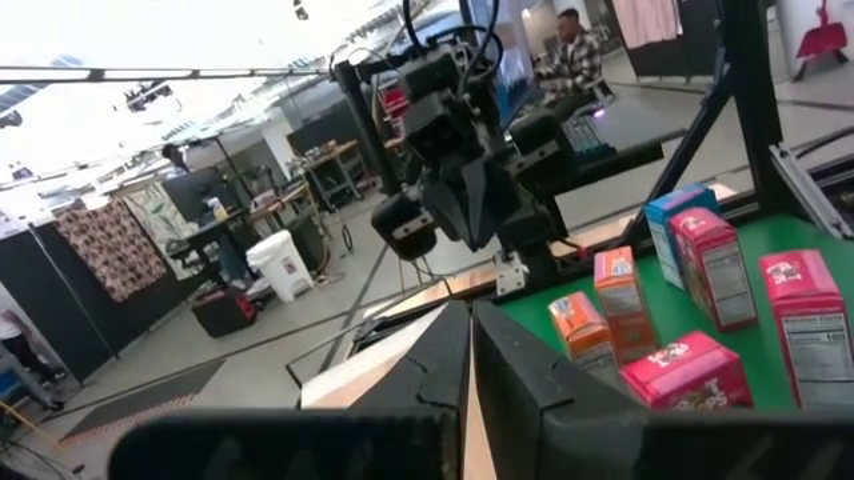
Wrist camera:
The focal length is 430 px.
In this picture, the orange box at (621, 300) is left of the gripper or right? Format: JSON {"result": "right"}
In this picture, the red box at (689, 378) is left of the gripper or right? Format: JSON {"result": "right"}
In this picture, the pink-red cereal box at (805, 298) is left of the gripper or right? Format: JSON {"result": "right"}
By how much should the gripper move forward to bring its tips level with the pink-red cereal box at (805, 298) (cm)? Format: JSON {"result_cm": 19.1}
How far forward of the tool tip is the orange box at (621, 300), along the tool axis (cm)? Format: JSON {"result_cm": 30.9}
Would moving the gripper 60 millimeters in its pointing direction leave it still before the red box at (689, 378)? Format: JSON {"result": true}
